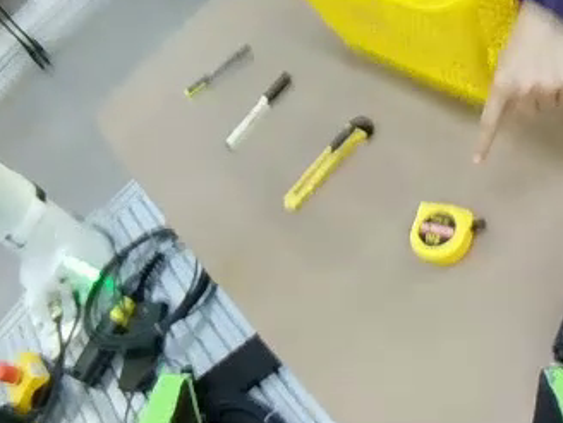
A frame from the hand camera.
<question>What depth would a depth sensor at the camera report for pixel <301, 73> (cm)?</question>
<answer>94.1</answer>
<question>Depth to pixel <325, 380>, please. [cm]</question>
<answer>62.8</answer>
<question>how about pixel <529, 379>, is it farther than 100 cm from the camera
Reply YES or NO.</question>
<answer>NO</answer>
<question>Could you estimate how far pixel <187, 136> is from the camera (cm)?</question>
<answer>105.6</answer>
<question>At what distance from the camera does pixel <229, 52> appear (cm)?</question>
<answer>112.4</answer>
